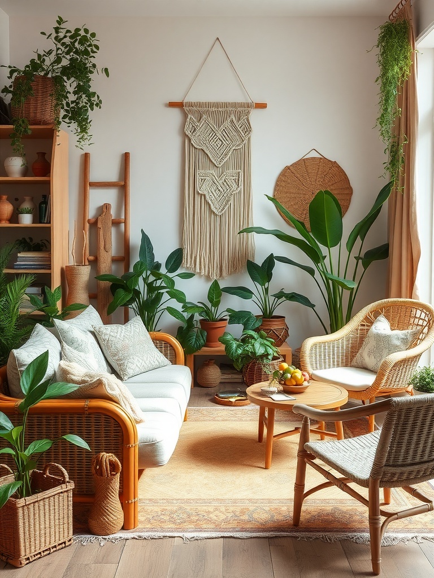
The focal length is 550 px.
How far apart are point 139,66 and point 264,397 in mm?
3151

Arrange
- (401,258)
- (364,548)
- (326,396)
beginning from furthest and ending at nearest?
(401,258), (326,396), (364,548)

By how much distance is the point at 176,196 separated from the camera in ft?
15.7

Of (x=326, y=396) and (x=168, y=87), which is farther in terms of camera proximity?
(x=168, y=87)

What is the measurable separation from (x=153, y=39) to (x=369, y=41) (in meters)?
1.84

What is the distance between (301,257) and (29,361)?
291cm

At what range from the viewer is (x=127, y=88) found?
4680mm

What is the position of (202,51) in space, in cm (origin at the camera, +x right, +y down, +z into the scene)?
(-13, -202, 465)

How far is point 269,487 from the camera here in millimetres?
2766

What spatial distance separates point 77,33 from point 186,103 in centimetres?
104

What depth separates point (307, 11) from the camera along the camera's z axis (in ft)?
14.8

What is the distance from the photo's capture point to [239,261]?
477 cm

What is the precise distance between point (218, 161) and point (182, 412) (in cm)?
240

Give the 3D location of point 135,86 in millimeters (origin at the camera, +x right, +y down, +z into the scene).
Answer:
(-695, -1735, 4680)

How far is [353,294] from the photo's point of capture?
4828mm

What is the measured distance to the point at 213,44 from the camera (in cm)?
463

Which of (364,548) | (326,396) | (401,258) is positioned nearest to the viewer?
(364,548)

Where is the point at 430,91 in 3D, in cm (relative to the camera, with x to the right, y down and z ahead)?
(161, -149, 411)

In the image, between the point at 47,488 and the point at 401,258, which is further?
the point at 401,258

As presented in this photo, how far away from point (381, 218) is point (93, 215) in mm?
2507

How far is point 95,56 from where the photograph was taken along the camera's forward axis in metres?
4.64

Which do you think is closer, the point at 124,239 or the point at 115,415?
the point at 115,415

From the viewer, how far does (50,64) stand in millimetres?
4391
